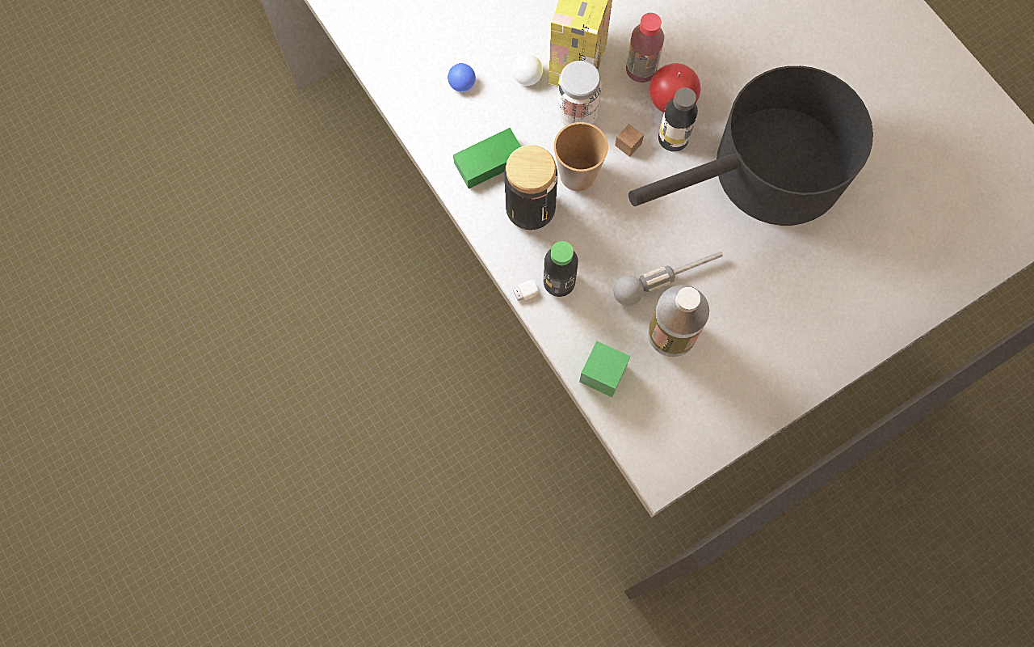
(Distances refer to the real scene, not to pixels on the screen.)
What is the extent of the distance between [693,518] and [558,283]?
90.7 cm

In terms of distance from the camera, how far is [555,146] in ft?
4.78

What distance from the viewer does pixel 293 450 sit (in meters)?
2.20

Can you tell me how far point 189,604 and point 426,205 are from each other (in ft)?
3.27

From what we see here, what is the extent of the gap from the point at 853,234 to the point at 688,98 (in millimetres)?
320

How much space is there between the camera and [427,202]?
2.37m

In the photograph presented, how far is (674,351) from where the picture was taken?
4.696 ft

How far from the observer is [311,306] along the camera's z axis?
7.526 ft

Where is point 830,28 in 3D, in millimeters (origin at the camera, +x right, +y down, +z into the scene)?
(491, -461, 1615)

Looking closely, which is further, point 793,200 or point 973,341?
point 973,341

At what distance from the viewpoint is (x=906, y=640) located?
207.3 centimetres

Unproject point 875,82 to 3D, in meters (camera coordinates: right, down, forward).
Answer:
(0.550, -0.369, 1.585)

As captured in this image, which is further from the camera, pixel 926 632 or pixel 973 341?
pixel 973 341

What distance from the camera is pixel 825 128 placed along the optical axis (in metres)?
1.56

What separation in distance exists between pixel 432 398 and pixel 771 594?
81.1 centimetres

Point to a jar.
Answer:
(578, 93)

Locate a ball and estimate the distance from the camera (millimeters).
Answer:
(461, 77), 1549 millimeters

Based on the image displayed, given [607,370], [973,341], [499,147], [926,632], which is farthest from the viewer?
[973,341]

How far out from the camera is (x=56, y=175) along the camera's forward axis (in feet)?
7.86
